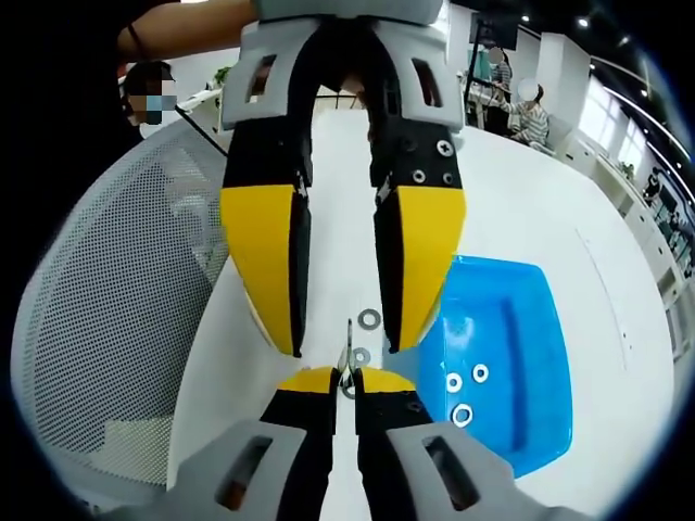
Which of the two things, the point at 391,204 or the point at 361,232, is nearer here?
the point at 391,204

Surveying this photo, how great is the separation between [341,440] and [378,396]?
92 mm

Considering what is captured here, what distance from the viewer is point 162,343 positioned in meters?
0.164

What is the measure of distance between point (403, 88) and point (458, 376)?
18.9cm

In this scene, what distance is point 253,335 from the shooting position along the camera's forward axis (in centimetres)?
17.8

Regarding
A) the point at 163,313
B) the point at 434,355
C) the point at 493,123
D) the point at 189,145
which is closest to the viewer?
the point at 434,355

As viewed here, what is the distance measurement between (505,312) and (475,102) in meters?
2.173

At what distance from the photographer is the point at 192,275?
21.0 cm

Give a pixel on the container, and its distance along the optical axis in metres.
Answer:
(462, 414), 0.133 metres

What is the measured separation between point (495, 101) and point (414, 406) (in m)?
2.259

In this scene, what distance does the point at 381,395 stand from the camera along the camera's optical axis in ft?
0.256

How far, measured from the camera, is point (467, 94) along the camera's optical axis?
1257mm

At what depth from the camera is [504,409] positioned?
13.0 centimetres

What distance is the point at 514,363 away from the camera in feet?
0.506

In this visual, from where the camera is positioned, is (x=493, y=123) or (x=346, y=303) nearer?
(x=346, y=303)

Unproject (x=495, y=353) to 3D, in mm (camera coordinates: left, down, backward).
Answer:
(-130, 78, -163)

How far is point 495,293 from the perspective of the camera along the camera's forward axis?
7.36 inches

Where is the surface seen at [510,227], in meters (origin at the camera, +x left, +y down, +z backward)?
(-0.232, -0.055, -0.268)
